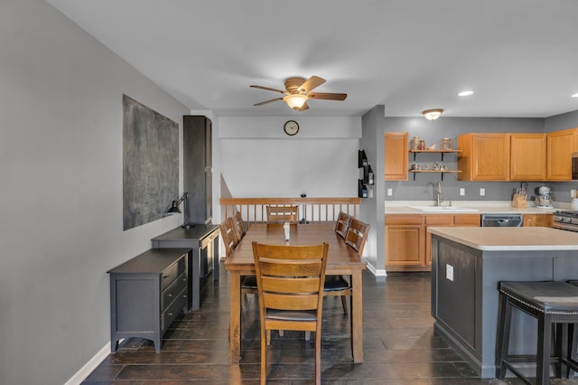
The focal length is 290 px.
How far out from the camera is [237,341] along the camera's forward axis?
216 centimetres

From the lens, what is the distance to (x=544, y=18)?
75.2 inches

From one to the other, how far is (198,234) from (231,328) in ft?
4.59

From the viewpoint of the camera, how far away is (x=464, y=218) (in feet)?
13.8

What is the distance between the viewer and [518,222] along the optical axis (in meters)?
3.29

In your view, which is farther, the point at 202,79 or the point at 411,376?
the point at 202,79

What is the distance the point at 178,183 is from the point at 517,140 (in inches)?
202

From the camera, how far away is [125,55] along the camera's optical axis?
246 centimetres

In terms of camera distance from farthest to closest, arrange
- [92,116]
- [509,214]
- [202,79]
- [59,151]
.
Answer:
[509,214]
[202,79]
[92,116]
[59,151]

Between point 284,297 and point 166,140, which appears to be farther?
point 166,140

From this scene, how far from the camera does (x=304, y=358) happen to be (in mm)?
2221

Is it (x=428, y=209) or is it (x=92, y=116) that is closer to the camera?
(x=92, y=116)

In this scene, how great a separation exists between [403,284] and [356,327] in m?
1.97

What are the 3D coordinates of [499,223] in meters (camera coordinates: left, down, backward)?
(-3.00, 0.44, -4.11)

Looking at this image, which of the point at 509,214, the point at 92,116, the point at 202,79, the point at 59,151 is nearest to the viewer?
the point at 59,151

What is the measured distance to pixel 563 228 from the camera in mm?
3973

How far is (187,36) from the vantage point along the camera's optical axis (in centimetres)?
214

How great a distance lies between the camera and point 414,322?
2787 millimetres

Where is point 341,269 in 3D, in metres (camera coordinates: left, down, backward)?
(-0.39, 0.57, -2.11)

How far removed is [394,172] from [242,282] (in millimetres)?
3116

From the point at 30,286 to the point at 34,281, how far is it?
32 mm

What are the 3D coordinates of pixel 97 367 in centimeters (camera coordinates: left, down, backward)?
(142, 129, -213)

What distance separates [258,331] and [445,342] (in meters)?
1.61
